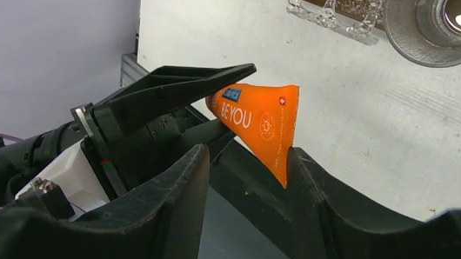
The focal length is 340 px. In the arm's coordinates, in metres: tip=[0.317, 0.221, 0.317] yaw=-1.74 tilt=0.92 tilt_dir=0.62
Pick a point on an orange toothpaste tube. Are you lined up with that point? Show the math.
Orange toothpaste tube: at (259, 113)
Where the gripper would land if lowered straight down: (272, 140)
Offset right in the image: about -0.018 m
Offset up in the image: about 0.007 m
Image right, in the arm's axes = (cos(yaw), sin(yaw)) = (cos(-1.74), sin(-1.74)) = (-0.168, -0.986)
Image up, in the arm's axes = (-sin(yaw), cos(yaw)) = (0.986, -0.168)
Move = offset right * image right + offset up * image up = -0.018 * (-0.168, -0.986) + 0.007 * (0.986, -0.168) = (0.010, 0.017) m
Target = tip + move = (0.317, 0.221) + (0.010, 0.017) = (0.327, 0.238) m
Distance to move = sqrt(0.010^2 + 0.017^2) = 0.01972 m
Lined up (within 0.02 m)? 0.01972 < 0.02, so yes
